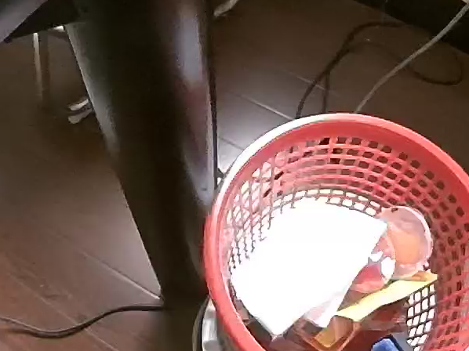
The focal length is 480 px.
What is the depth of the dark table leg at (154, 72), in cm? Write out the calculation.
Real size ≈ 7.8 cm
Edges: (83, 75), (210, 71)
Size in pixels = √((210 - 83)² + (75 - 71)²) = 127 px
Depth = focal length · real size / size in pixels = 480 · 7.8 / 127 = 29.5 cm
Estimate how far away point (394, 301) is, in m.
0.35
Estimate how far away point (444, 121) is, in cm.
84.7
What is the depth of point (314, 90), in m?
0.90
